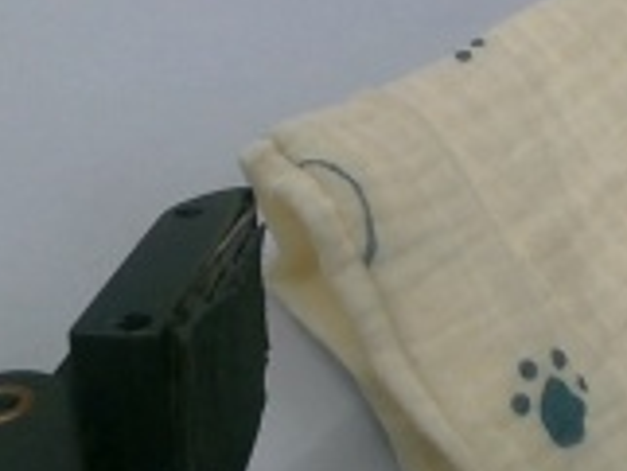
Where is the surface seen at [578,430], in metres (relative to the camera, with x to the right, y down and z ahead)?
(0.043, 0.032, 0.133)

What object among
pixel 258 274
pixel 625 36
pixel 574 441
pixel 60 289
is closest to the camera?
pixel 258 274

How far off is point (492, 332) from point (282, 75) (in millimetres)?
78

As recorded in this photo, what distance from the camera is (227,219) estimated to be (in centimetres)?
10.0

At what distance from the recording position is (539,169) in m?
0.161

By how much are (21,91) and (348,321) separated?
9.2 cm

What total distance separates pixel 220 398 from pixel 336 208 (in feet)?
0.204

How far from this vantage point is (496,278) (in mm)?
147

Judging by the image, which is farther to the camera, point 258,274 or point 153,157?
point 153,157

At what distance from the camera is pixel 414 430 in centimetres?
13.4

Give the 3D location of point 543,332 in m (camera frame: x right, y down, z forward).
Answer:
(0.040, 0.017, 0.142)

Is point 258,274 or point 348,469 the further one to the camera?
point 348,469

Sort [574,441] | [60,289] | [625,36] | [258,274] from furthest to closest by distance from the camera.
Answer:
[625,36]
[60,289]
[574,441]
[258,274]

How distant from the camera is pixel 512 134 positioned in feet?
0.541

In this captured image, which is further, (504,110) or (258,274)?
(504,110)

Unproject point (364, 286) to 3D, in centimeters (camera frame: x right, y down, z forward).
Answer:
(0.9, 0.8, 14.0)

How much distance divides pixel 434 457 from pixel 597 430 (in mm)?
28

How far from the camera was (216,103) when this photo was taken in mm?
184

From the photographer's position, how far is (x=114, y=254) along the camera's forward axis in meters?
0.162

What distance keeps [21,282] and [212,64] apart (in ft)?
0.206

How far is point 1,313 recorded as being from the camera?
15.6 centimetres

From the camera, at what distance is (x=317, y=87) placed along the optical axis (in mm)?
185
